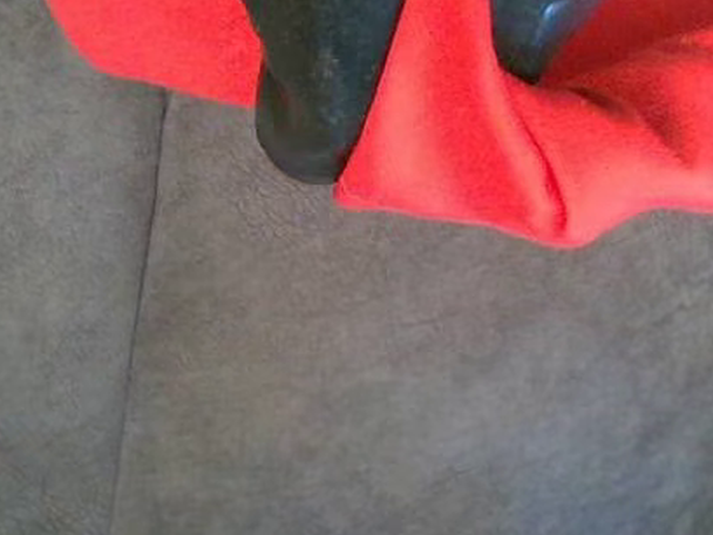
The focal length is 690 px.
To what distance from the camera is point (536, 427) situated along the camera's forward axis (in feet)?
1.19

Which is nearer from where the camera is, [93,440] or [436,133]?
[436,133]

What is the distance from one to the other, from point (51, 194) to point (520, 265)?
20.4 centimetres

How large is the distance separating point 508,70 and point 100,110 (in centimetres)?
24.4

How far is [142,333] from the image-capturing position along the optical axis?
31.7 centimetres

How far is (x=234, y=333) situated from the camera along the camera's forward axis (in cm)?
31.5

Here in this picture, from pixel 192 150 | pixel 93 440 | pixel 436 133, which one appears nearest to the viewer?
pixel 436 133

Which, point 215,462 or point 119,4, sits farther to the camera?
point 215,462

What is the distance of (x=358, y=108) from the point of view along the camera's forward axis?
0.211 feet

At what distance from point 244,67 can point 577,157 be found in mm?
43

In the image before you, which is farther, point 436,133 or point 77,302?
point 77,302

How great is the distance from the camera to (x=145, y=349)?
320mm

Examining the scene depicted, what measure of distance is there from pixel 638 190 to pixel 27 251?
26.6 cm

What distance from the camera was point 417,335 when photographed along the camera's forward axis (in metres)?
0.33

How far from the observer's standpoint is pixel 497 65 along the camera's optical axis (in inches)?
2.31

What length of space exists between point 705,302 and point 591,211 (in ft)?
1.07

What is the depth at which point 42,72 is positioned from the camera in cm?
26.1

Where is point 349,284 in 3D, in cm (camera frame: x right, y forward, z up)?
(-0.3, 31.1, -0.8)

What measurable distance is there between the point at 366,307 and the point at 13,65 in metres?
0.17

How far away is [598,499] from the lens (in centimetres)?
40.5

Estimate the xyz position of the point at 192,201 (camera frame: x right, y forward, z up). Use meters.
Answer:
(-0.069, 0.295, 0.028)

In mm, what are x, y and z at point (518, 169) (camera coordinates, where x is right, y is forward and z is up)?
(15, 64, 9)

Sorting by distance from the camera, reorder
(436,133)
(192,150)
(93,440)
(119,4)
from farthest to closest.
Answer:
(93,440), (192,150), (119,4), (436,133)
